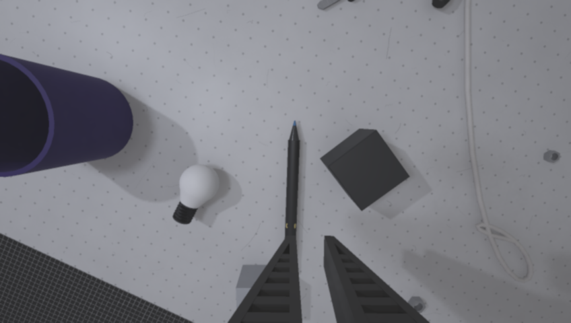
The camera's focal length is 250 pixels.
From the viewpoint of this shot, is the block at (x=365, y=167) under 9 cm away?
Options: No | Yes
No

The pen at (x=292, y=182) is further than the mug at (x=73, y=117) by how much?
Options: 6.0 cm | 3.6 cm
6.0 cm

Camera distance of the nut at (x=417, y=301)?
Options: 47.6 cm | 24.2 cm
24.2 cm

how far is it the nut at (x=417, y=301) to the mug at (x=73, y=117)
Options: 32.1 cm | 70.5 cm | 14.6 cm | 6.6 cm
32.1 cm

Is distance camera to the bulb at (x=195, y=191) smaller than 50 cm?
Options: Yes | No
Yes

